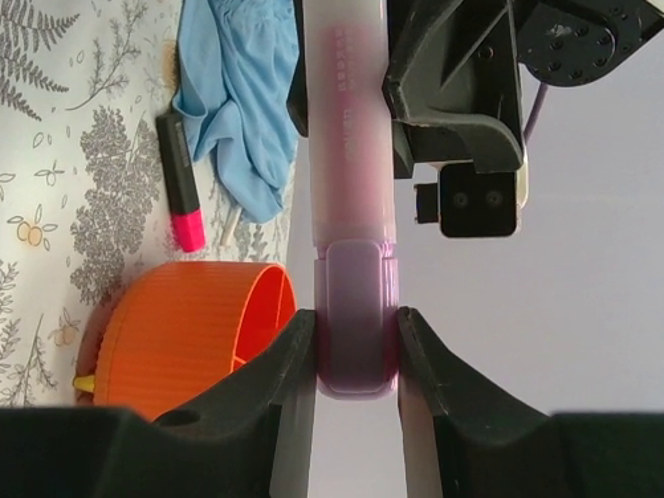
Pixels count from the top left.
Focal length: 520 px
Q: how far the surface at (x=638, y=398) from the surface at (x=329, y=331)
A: The surface at (x=638, y=398) and the surface at (x=329, y=331) are 26.1 in apart.
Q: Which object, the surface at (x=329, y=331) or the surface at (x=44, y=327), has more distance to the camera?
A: Between the surface at (x=329, y=331) and the surface at (x=44, y=327), the one lying at greater depth is the surface at (x=44, y=327).
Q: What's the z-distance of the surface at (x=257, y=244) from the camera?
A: Looking through the camera, the surface at (x=257, y=244) is about 24.1 in away.
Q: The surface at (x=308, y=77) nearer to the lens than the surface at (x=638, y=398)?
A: yes
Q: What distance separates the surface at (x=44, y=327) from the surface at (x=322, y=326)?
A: The distance of the surface at (x=44, y=327) from the surface at (x=322, y=326) is about 7.9 in.
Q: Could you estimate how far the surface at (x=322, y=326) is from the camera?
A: From the lens, the surface at (x=322, y=326) is about 5.6 in away.
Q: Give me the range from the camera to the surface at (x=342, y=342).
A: The surface at (x=342, y=342) appears at a camera distance of 5.5 in.
